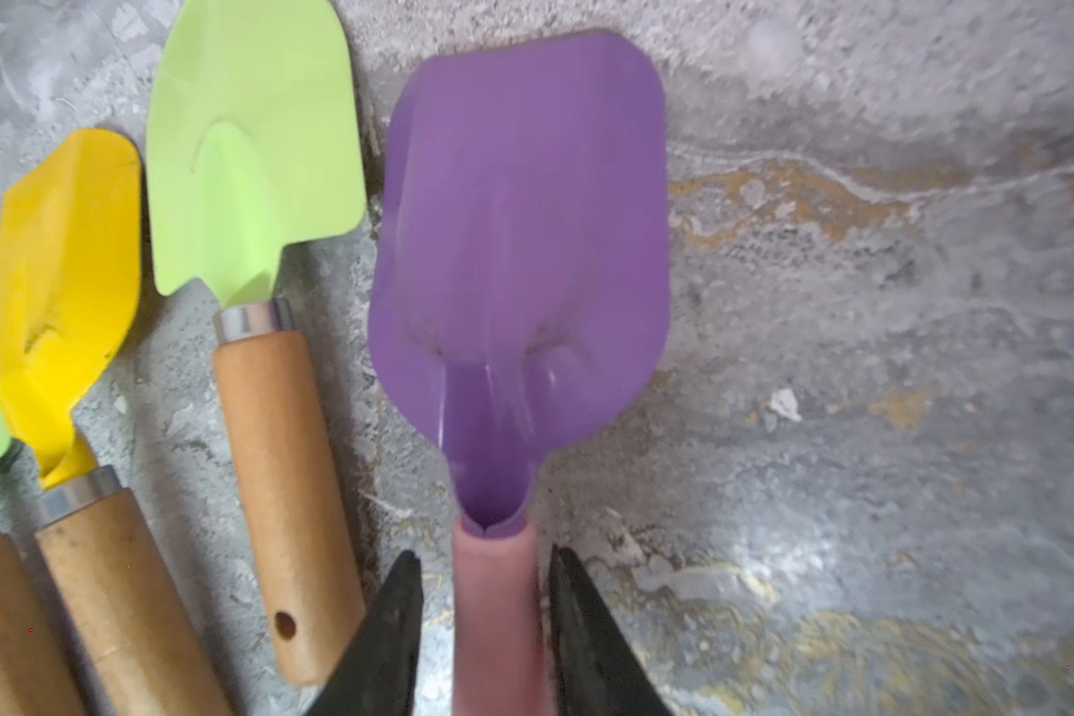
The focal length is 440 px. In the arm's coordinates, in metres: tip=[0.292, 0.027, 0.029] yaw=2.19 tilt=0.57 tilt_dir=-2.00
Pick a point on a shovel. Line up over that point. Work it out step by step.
Shovel: pixel (254, 153)
Going straight down, the gripper lands at: (493, 576)
Offset right in the picture ≈ -0.071 m
Offset up in the picture ≈ 0.095 m
Picture right, in the arm's axes = (cos(yaw), sin(yaw)) = (cos(2.19), sin(2.19)) = (-0.580, 0.814)
Picture up, in the arm's axes = (-sin(yaw), cos(yaw)) = (-0.814, -0.580)
Move = offset right · picture right + offset up · picture up = -0.071 · (-0.580, 0.814) + 0.095 · (-0.814, -0.580) = (-0.036, -0.113) m
Goal = tip + move = (0.292, 0.027) + (-0.036, -0.113) = (0.256, -0.086) m
Distance to move = √((-0.036)² + (-0.113)²) = 0.119 m
Lined up before moving (within 0.02 m)? 0.119 ≥ 0.02, so no
